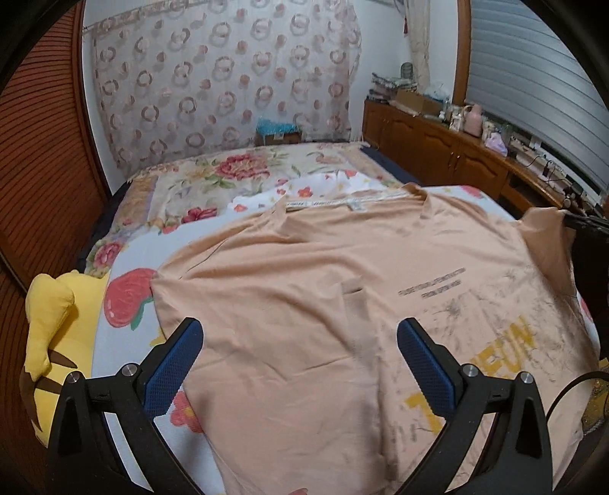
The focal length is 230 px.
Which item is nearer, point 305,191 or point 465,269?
point 465,269

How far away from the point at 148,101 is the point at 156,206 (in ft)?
4.19

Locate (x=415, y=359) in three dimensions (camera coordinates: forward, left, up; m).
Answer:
(0.084, -0.050, -0.044)

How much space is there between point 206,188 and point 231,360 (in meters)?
0.88

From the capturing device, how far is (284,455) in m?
0.11

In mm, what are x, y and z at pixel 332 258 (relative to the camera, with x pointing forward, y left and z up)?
(229, -34, -2)

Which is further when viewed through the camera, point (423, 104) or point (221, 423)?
point (423, 104)

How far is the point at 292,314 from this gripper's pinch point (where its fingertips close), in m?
0.06

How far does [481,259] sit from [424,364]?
252mm

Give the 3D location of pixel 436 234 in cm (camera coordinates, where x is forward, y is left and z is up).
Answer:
(26.6, -18.0, 2.8)

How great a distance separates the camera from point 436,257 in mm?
236

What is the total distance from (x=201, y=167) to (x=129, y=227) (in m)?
0.55

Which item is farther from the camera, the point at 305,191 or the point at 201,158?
the point at 201,158

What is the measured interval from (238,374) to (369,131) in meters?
2.32

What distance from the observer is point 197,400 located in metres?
0.13

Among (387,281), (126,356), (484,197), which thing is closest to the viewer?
(126,356)

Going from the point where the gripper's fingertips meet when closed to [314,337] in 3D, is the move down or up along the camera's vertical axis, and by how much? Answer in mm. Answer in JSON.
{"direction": "down", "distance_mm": 27}

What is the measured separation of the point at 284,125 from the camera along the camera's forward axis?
1.72 m

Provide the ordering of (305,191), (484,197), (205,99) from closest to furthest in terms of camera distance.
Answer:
1. (484,197)
2. (305,191)
3. (205,99)

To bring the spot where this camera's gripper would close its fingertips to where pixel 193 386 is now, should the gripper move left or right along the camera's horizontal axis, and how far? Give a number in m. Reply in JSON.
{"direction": "left", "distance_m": 0.074}

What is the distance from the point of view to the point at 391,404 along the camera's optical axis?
0.13m

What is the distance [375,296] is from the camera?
0.656 ft

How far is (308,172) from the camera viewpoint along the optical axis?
39.35 inches

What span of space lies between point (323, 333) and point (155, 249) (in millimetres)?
211

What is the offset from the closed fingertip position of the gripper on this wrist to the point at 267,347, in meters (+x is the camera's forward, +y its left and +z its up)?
(0.033, 0.022, -0.033)

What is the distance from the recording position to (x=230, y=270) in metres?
0.21

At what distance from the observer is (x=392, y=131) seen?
163.2cm
